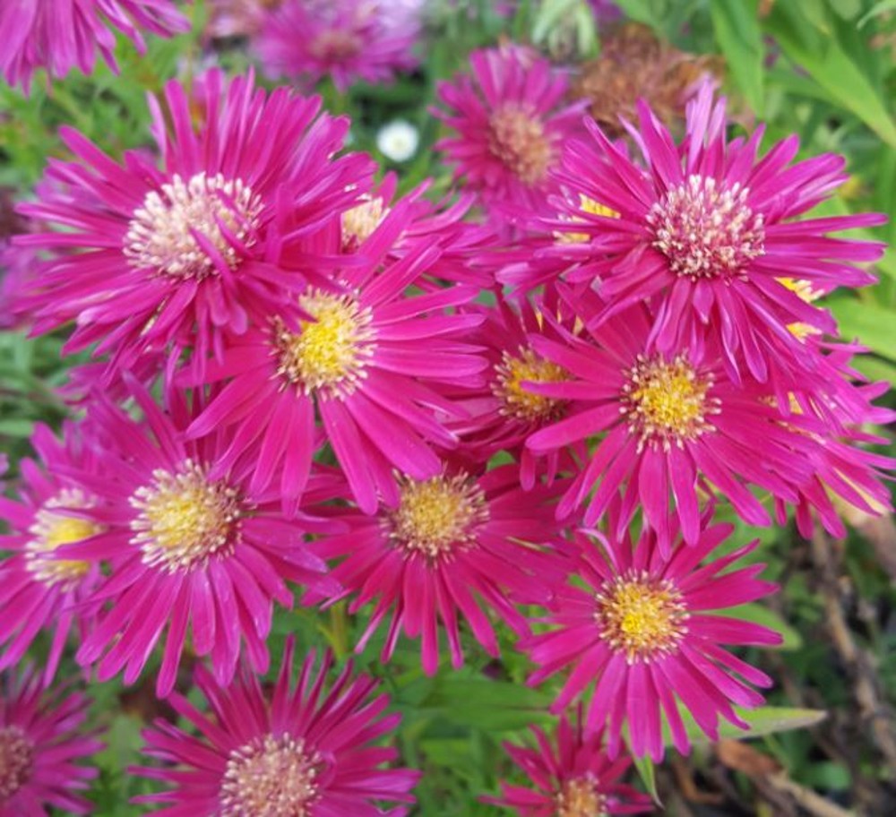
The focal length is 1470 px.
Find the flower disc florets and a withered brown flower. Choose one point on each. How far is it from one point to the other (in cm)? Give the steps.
Flower disc florets: at (192, 225), depth ≈ 16.4 cm
Withered brown flower: at (640, 78), depth ≈ 24.0 cm
Offset across the image ≈ 6.9 cm
Depth offset = 24.0 − 16.4 = 7.6 cm
Distance = √(offset across the image² + depth offset²) = √(6.9² + 7.6²) = 10.3 cm
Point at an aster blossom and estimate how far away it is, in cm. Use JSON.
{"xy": [189, 220], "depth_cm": 16.6}
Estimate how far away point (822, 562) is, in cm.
24.4
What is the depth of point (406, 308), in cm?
16.6
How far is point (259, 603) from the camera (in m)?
0.16
